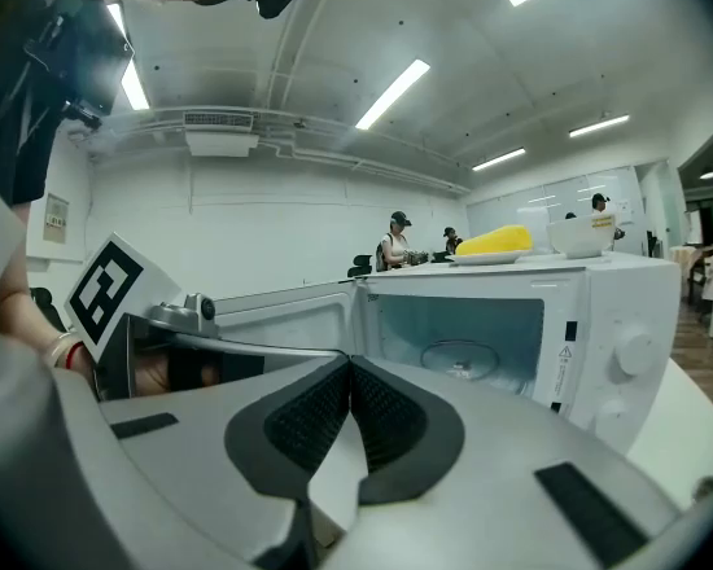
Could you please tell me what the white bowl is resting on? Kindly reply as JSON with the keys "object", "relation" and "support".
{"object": "white bowl", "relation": "on", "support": "white microwave"}
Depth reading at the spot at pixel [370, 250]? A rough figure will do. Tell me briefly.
Somewhere near 12 feet.
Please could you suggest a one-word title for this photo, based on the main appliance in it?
Microwave
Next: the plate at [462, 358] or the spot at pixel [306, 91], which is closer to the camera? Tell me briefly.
The nearer one is the plate at [462, 358].
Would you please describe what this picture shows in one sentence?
A gripper is in front of an open white microwave with a bowl and a yellow item on a plate on top of it, in a white-walled room with people in the background.
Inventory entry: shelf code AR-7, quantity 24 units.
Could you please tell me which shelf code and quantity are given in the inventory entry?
The shelf code is AR-7 and the quantity is 24 units.
